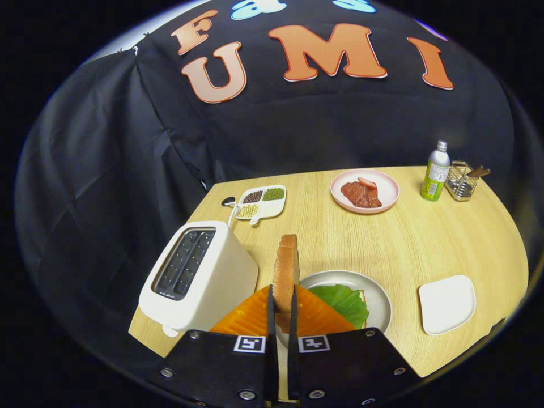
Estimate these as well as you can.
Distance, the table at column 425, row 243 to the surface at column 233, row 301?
42.8 centimetres
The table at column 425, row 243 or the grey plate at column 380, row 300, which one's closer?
the grey plate
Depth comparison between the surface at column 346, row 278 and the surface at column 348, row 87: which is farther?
the surface at column 348, row 87
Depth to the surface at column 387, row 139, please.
58.6 centimetres
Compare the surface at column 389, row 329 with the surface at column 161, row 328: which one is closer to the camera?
the surface at column 389, row 329
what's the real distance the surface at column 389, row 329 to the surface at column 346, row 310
9.9 centimetres
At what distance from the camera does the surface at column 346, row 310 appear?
23.6 centimetres
